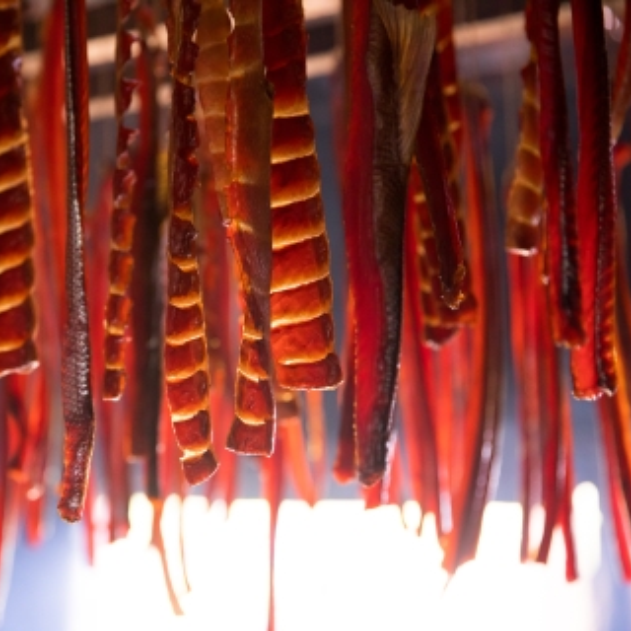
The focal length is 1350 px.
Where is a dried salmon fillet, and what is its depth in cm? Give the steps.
Pixel: (527, 172)
Endpoints: (523, 255), (533, 50)
Size in the image = sqrt((533 - 523)**2 + (255 - 50)**2) = 205 px
Actual size ~ 25.0 cm
Distance from the camera = focal length * actual size / size in the image = 1350 * 25.0 / 205 = 164.6 cm
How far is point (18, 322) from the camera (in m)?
1.56
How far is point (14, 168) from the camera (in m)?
1.59
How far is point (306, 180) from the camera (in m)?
1.46
